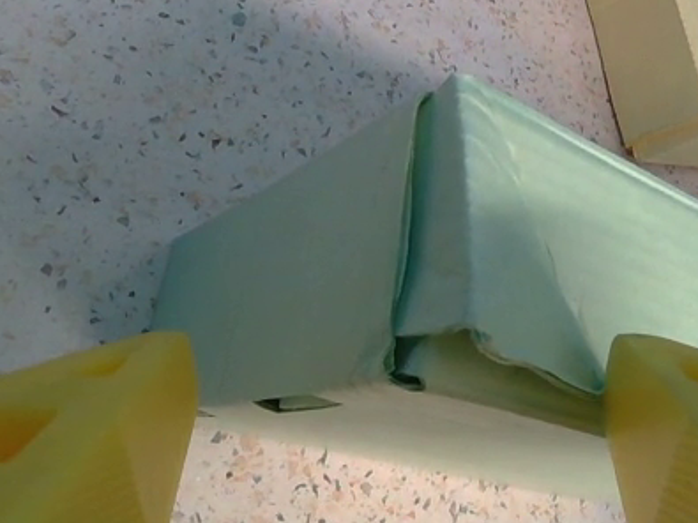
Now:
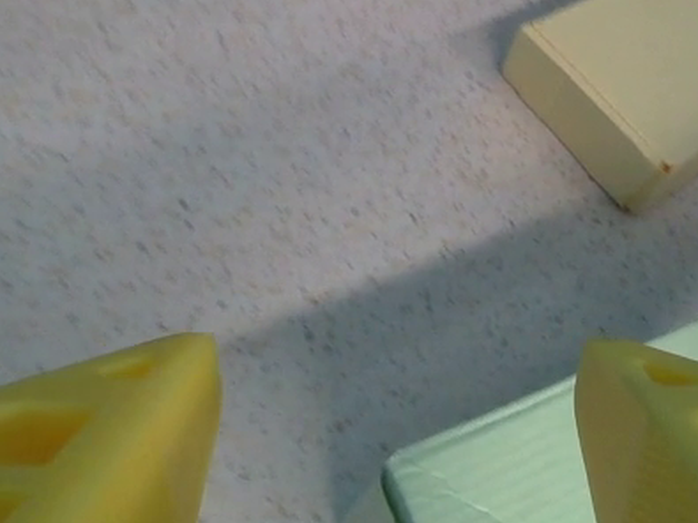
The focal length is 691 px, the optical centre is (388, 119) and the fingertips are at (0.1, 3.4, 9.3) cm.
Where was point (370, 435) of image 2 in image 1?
[247, 174]
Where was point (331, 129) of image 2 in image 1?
out of view
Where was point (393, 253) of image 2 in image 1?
[381, 13]
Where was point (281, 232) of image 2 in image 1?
out of view
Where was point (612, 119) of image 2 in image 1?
[688, 40]
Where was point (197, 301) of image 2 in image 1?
out of view
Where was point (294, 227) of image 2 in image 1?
out of view
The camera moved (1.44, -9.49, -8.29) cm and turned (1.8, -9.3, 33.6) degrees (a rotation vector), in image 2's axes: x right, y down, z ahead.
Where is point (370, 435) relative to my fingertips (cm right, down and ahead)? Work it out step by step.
Same point in image 1: (247, 174)
Lens distortion: small
Corrected for the turn = (247, 174) rotated by (-1.8, 9.3, -33.6) degrees = (414, 230)
Disparity in y = 230 - 435 = -205 px
Pixels from centre = 230 - 119 = 111 px
Depth = (focal length * move down - pixels from centre * move ahead) / disparity = (691 * (-9.49) - 111 * (-8.29)) / (-205) = (-6557.59 - (-920.19)) / (-205) = -5637.4 / (-205) = 27.5 cm
Right of the camera = (x - centre x) * depth / focal length = (370 - 388) * 27.5 / 691 = -0.7 cm
Down from the camera = (y - centre y) * depth / focal length = (435 - 119) * 27.5 / 691 = 12.6 cm
From the fingertips = (right, down, depth) - fingertips = (-0.7, 12.6, 27.5) - (0.1, 3.4, 9.3) = (-0.8, 9.2, 18.2) cm
Between the fingers? no
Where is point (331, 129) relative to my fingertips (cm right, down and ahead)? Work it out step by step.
Same point in image 1: out of view, so can't triangulate
Estimated depth ≈ 35.3 cm
Right of the camera = (x - centre x) * depth / focal length = (331 - 388) * 35.3 / 691 = -2.9 cm
Down from the camera = (y - centre y) * depth / focal length = (129 - 119) * 35.3 / 691 = 0.5 cm
From the fingertips = (right, down, depth) - fingertips = (-2.9, 0.5, 35.3) - (0.1, 3.4, 9.3) = (-3.0, -2.9, 26.0) cm
Between the fingers? no
